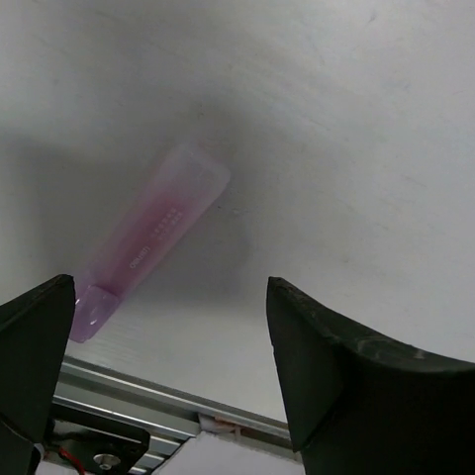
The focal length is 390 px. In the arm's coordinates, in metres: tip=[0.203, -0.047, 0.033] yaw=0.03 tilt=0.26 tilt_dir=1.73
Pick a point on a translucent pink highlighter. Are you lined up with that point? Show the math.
Translucent pink highlighter: pixel (155, 237)
Where the gripper would land: (172, 246)
Offset right in the picture ≈ -0.006 m
Offset up in the picture ≈ 0.012 m
Picture right, in the arm's axes = (cos(yaw), sin(yaw)) = (cos(0.03), sin(0.03)) = (1.000, 0.030)
Picture up, in the arm's axes = (-sin(yaw), cos(yaw)) = (-0.030, 1.000)
Move = offset right × picture right + offset up × picture up = -0.006 × (1.000, 0.030) + 0.012 × (-0.030, 1.000) = (-0.006, 0.012) m
Target = tip + move = (0.203, -0.047) + (-0.006, 0.012) = (0.197, -0.035) m
Distance to move = √((-0.006)² + 0.012²) = 0.013 m
Lined up (within 0.02 m)? 0.013 < 0.02, so yes
